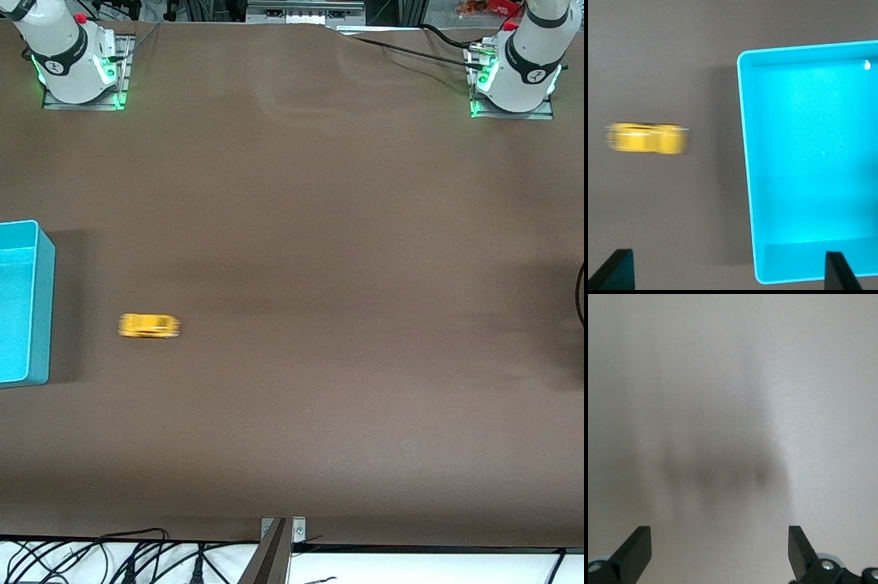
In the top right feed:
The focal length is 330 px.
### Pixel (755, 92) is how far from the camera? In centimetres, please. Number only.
51.0

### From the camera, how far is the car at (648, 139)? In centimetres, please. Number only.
51.9

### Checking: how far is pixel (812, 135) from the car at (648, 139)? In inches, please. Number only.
10.2

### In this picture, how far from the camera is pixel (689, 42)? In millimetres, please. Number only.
509

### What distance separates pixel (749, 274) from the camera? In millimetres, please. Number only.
556

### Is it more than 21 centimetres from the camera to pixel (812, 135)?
yes

